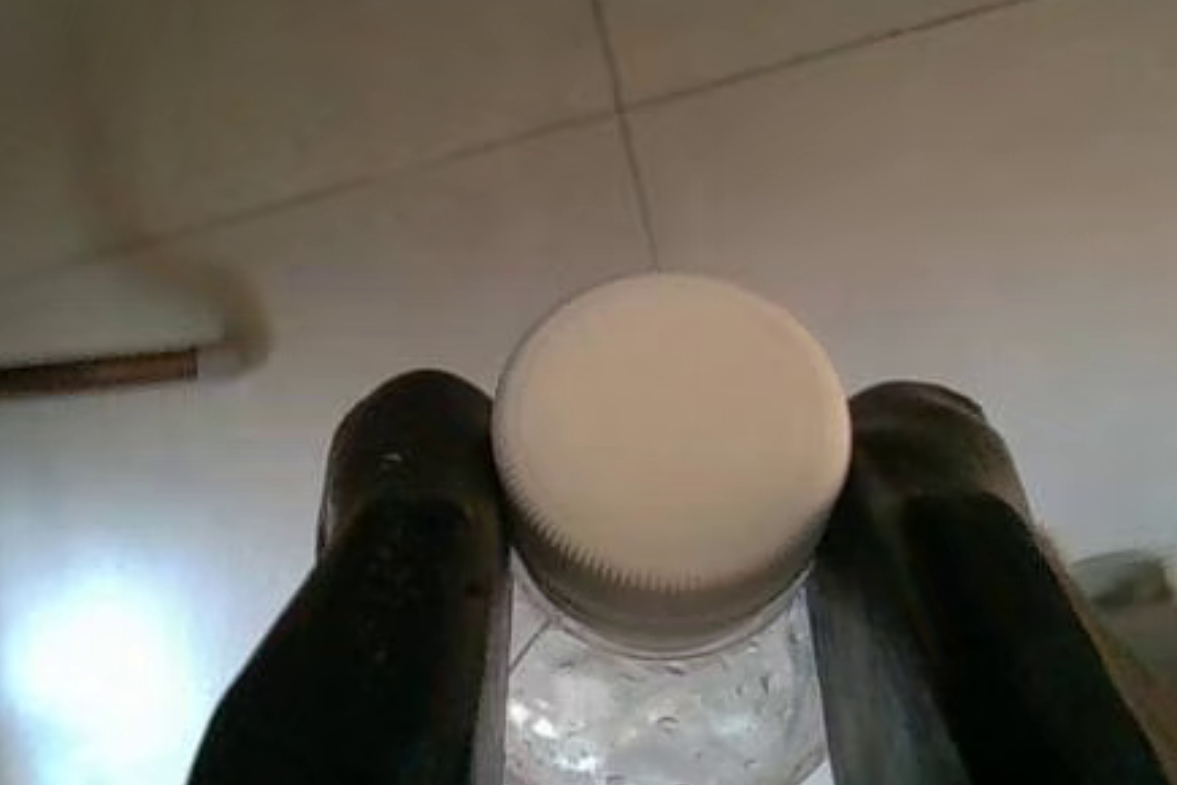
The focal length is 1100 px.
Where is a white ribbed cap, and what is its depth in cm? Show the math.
Location: (669, 420)
Edge pixels: (588, 623), (733, 288)
Apparent size = sqrt((733 - 588)**2 + (623 - 288)**2) = 365 px
Real size ~ 2.9 cm
Distance from the camera = focal length * real size / apparent size = 1100 * 2.9 / 365 = 8.7 cm
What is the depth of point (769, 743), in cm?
11.2
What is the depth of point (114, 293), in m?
0.782
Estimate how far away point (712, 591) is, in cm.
8.0
